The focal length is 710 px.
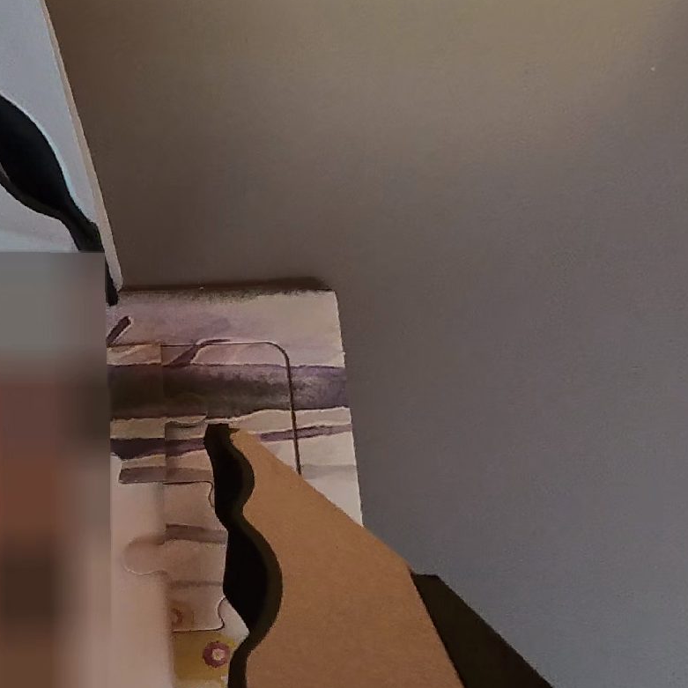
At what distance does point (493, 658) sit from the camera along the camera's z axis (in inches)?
3.28

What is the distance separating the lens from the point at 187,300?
17.8cm

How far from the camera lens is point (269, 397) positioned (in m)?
0.172

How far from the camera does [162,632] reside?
14.2 cm
